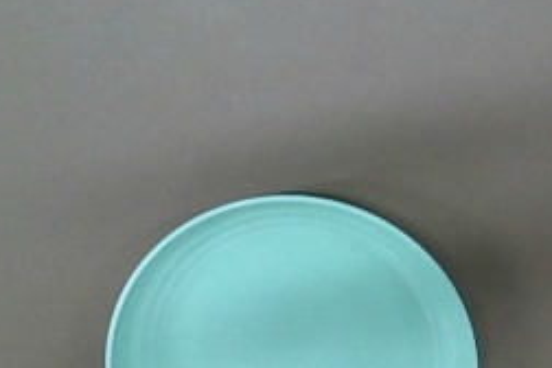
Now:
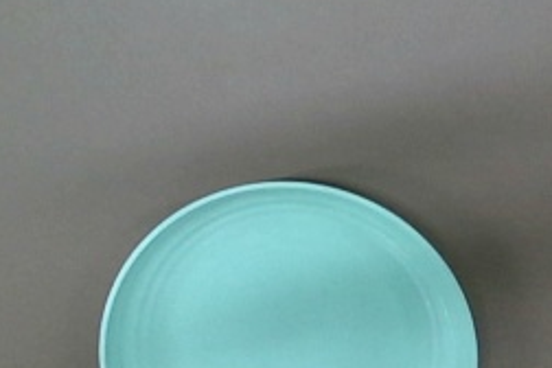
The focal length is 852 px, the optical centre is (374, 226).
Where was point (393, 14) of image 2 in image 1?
[395, 31]
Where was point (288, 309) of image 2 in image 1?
[291, 321]
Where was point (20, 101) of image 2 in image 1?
[30, 116]
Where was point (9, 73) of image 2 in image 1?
[19, 88]
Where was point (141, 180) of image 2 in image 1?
[147, 193]
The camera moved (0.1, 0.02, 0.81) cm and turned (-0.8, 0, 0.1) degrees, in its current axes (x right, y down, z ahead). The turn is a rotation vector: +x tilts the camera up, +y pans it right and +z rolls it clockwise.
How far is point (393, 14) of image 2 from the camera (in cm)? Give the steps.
Same point in image 1: (395, 31)
Lens distortion: small
Corrected for the turn = (395, 31) rotated by (0.8, 0, -0.1) degrees = (395, 18)
Shift in y = 18 − 14 = 4 px, too small to triangulate
Depth ≈ 42.4 cm
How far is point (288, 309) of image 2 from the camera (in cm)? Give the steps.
Same point in image 1: (291, 321)
Lens distortion: small
Corrected for the turn = (291, 321) rotated by (0.8, 0, -0.1) degrees = (291, 309)
Shift in x = 291 − 288 = 3 px, too small to triangulate
Depth ≈ 45.8 cm
